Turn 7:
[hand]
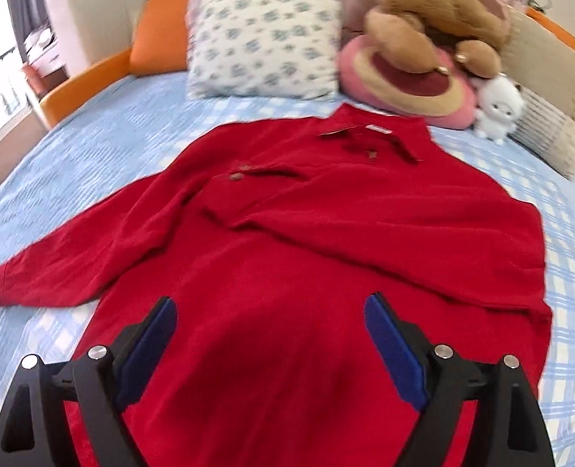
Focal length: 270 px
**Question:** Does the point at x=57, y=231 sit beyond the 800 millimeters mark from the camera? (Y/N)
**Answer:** N

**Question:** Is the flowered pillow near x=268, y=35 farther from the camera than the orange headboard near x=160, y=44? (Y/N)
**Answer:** N

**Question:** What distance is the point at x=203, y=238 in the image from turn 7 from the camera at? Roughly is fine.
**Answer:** 302 millimeters

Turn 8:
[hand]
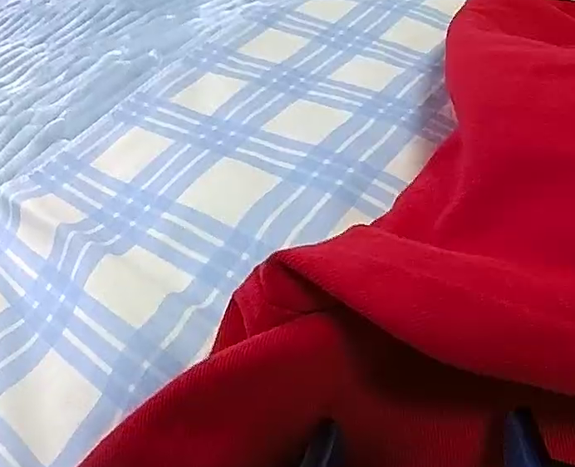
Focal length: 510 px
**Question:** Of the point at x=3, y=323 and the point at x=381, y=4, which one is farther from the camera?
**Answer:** the point at x=381, y=4

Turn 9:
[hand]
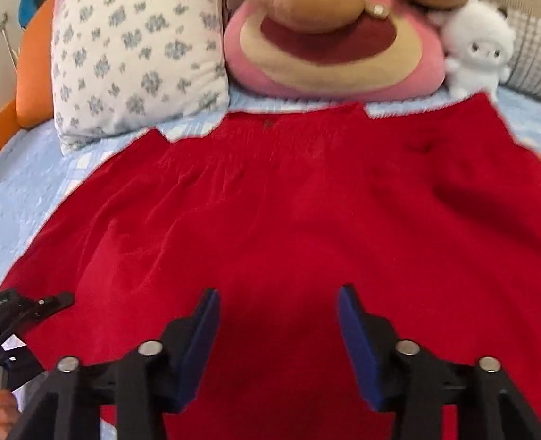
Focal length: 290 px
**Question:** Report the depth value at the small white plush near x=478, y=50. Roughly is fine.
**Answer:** 276 millimeters

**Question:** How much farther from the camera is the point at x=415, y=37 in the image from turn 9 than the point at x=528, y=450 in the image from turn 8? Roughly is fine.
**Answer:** 212 millimeters

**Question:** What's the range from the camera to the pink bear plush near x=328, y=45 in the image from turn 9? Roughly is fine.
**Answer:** 310 millimeters

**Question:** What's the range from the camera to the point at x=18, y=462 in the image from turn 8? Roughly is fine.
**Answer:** 122 millimeters

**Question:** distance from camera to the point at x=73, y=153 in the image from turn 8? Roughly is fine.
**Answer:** 219 millimeters

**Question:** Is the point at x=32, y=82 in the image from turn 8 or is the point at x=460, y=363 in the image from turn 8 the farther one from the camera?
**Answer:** the point at x=32, y=82 in the image from turn 8

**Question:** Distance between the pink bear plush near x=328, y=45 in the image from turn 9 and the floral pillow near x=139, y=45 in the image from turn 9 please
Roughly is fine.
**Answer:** 295 millimeters

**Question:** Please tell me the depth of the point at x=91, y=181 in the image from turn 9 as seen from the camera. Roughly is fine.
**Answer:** 308 millimeters

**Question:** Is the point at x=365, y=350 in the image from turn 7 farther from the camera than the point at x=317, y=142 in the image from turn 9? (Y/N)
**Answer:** N

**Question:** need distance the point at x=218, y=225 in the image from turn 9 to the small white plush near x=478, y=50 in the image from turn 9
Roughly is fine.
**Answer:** 420 millimeters

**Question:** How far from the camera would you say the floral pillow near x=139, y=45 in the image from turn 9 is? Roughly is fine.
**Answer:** 365 millimeters

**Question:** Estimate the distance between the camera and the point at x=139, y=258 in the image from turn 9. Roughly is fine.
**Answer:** 225 millimeters

